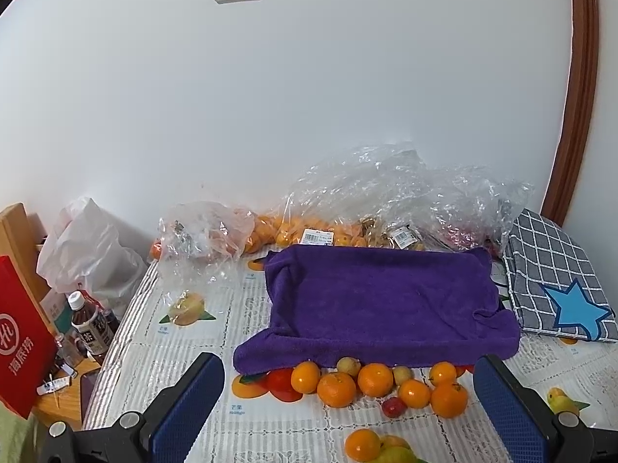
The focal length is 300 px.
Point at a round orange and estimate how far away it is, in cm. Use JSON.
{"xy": [336, 390], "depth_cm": 29.5}
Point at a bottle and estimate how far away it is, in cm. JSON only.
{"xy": [95, 319], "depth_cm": 35.7}
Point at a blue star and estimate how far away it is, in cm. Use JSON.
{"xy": [573, 309], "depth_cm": 42.6}
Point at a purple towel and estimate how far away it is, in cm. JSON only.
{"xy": [388, 306], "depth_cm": 43.9}
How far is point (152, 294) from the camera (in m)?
0.412
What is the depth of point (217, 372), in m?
0.101
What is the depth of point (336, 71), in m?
0.479
